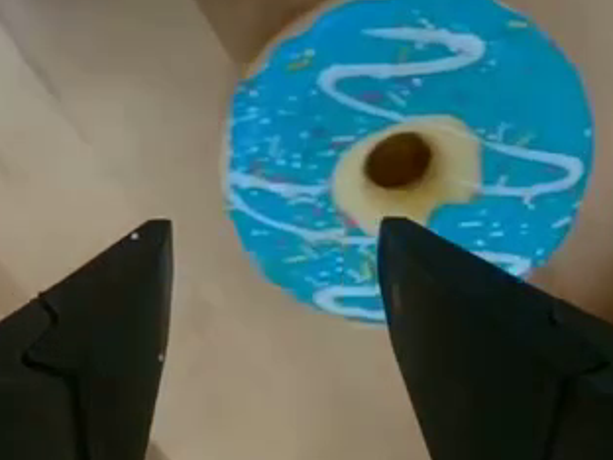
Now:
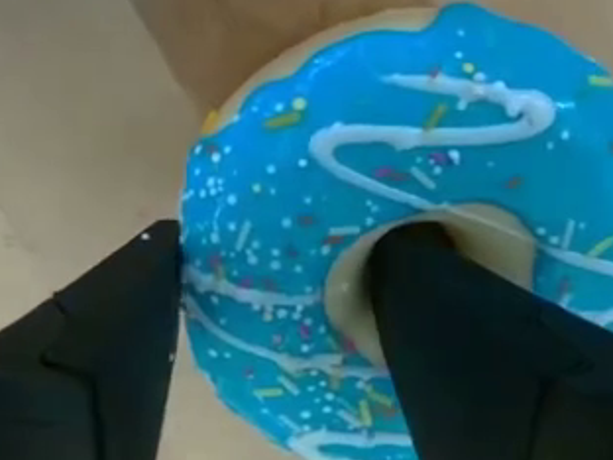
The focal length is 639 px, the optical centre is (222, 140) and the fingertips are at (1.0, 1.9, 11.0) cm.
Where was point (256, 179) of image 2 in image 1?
[282, 106]
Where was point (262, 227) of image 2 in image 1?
[287, 138]
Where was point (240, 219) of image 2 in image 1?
[272, 134]
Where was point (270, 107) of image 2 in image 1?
[289, 56]
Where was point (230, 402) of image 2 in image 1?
[268, 270]
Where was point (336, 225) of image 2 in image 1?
[338, 134]
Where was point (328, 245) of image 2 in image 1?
[333, 149]
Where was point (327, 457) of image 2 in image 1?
[340, 306]
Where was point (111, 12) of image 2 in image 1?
out of view
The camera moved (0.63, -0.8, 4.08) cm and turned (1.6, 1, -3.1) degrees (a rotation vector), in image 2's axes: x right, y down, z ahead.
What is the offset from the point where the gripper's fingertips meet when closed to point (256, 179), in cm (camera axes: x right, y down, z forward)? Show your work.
Same point in image 1: (282, 106)
Lens distortion: small
With the camera's turn undone = (282, 106) rotated by (-1.6, -1, 3.1) degrees = (272, 127)
Shift in y = 127 − 179 = -52 px
Pixels from centre = 127 − 140 = -13 px
Depth = (focal length × move down − pixels from centre × move ahead) / shift = (639 × (-0.8) − (-13) × 4.08) / (-52) = (-511.2 − (-53.04)) / (-52) = -458.16 / (-52) = 8.8 cm
Right of the camera = (x − centre x) × depth / focal length = (256 − 222) × 8.8 / 639 = 0.5 cm
Down from the camera = (y − centre y) × depth / focal length = (179 − 140) × 8.8 / 639 = 0.5 cm
From the fingertips = (right, down, depth) − fingertips = (0.5, 0.5, 8.8) − (1.0, 1.9, 11.0) = (-0.5, -1.4, -2.2) cm
Would closing now pinch that exact spot? no
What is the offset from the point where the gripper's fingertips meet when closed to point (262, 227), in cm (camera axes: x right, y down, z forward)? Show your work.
Same point in image 1: (287, 138)
Lens distortion: small
With the camera's turn undone = (287, 138) rotated by (-1.6, -1, 3.1) degrees = (275, 159)
Shift in y = 159 − 227 = -68 px
Pixels from centre = 159 − 140 = 19 px
Depth = (focal length × move down − pixels from centre × move ahead) / shift = (639 × (-0.8) − 19 × 4.08) / (-68) = (-511.2 − 77.52) / (-68) = -588.72 / (-68) = 8.7 cm
Right of the camera = (x − centre x) × depth / focal length = (262 − 222) × 8.7 / 639 = 0.5 cm
Down from the camera = (y − centre y) × depth / focal length = (227 − 140) × 8.7 / 639 = 1.2 cm
From the fingertips = (right, down, depth) − fingertips = (0.5, 1.2, 8.7) − (1.0, 1.9, 11.0) = (-0.5, -0.7, -2.3) cm
Would closing now pinch that exact spot? maybe
